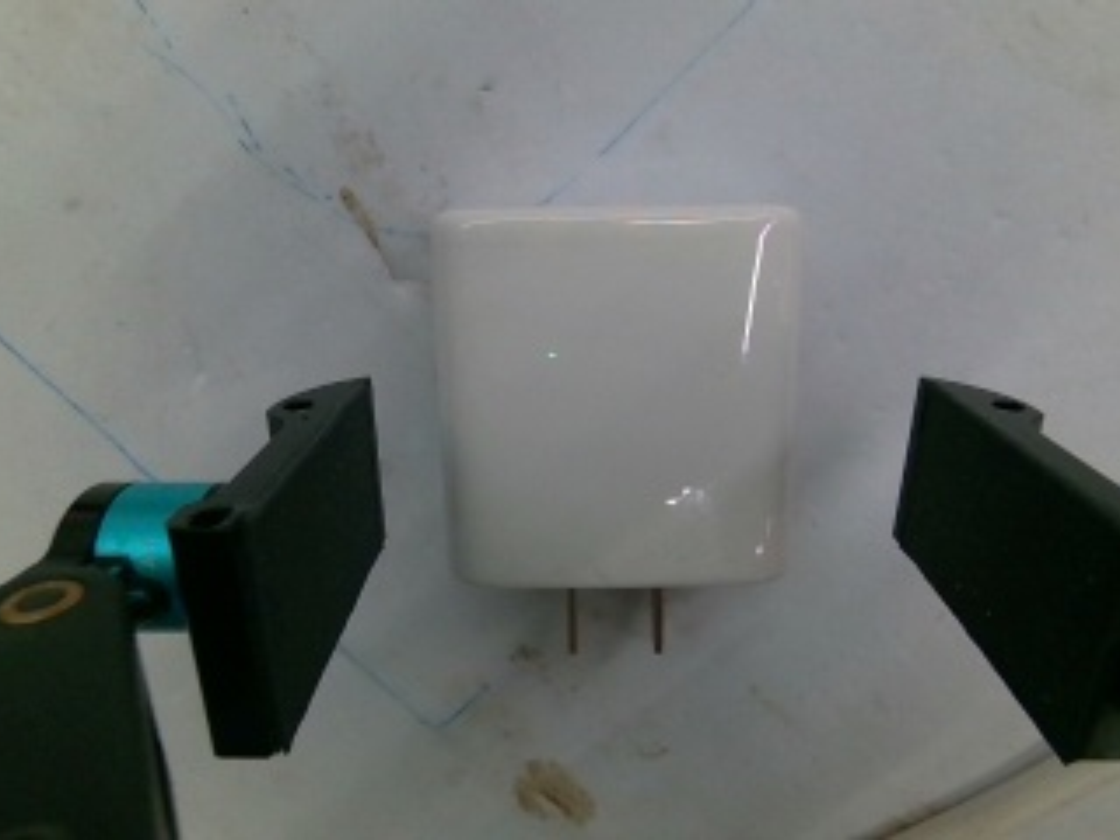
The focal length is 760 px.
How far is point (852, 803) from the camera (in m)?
0.137
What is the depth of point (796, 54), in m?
0.111
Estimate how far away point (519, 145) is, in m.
0.114
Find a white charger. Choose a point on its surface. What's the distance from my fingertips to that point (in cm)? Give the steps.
Where the fingertips would meet: at (639, 470), depth ≈ 11.4 cm
White charger: at (617, 316), depth ≈ 9.4 cm
Forward = object depth − fingertip depth = 9.4 − 11.4 = -2.0 cm
Right of the fingertips ≈ -0.4 cm
Down from the fingertips ≈ -2.0 cm
Straight-line distance = √(forward² + right² + down²) = √((-2.0)² + (-0.4)² + (-2.0)²) = 2.9 cm
